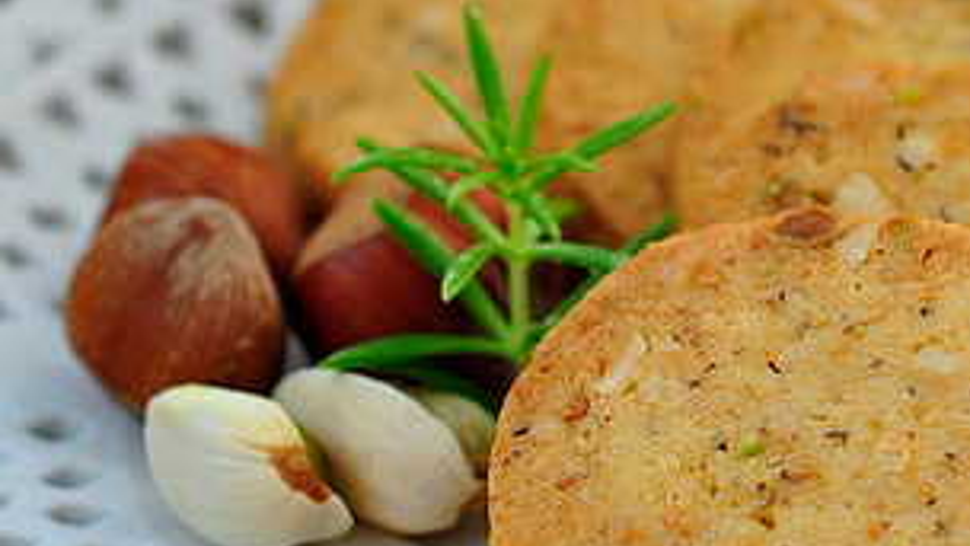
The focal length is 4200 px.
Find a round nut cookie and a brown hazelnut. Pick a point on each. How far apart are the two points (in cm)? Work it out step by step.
Round nut cookie: at (837, 14), depth ≈ 38.0 cm
Brown hazelnut: at (177, 301), depth ≈ 34.9 cm
Offset across the image ≈ 6.0 cm
Depth offset = 38.0 - 34.9 = 3.1 cm
Straight-line distance = √(offset across the image² + depth offset²) = √(6.0² + 3.1²) = 6.8 cm
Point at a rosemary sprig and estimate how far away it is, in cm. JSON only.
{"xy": [492, 225], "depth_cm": 35.4}
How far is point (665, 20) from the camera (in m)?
0.387
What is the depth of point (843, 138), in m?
0.354
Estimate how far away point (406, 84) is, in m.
0.389
